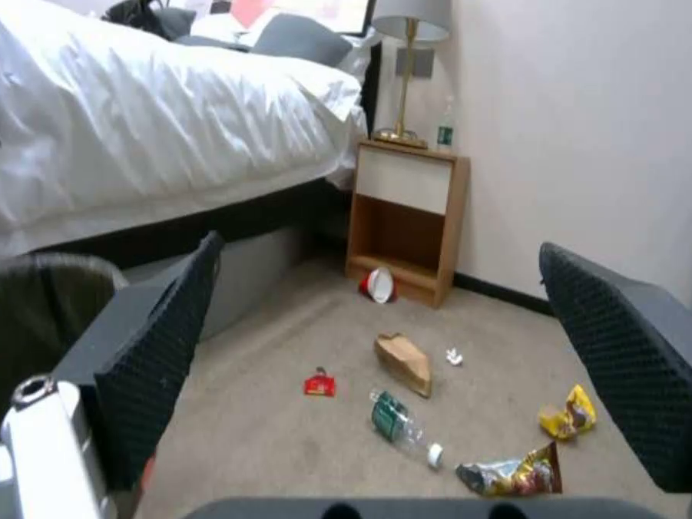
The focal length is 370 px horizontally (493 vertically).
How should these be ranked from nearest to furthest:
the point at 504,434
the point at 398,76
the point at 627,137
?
the point at 504,434 → the point at 627,137 → the point at 398,76

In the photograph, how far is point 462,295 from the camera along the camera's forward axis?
4.890ft

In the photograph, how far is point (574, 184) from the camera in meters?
1.303

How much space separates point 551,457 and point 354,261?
35.67 inches

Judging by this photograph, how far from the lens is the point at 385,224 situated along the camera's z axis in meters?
1.581

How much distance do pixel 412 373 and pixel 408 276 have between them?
0.543 meters

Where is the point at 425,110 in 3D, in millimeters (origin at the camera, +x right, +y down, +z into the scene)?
(324, -453, 1504)

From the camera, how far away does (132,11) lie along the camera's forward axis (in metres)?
1.525

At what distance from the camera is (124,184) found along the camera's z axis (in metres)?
0.671

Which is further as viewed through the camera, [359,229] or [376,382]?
[359,229]

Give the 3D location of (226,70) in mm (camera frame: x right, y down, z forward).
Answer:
(-277, -331, 875)

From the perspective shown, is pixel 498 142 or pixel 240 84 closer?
pixel 240 84

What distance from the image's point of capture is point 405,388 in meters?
0.894

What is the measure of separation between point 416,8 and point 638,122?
78.2 cm

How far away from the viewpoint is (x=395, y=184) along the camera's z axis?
1.304 meters

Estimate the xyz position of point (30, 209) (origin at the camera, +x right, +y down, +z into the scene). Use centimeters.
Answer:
(-46.2, -5.5, 55.1)

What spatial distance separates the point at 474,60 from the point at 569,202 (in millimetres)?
525

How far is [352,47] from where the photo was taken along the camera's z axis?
4.719 ft

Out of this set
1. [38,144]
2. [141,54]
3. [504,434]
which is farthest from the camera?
[504,434]

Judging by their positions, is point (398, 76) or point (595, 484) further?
point (398, 76)

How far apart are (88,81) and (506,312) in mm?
1335

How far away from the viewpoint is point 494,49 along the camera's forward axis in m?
1.356

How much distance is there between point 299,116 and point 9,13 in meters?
0.642
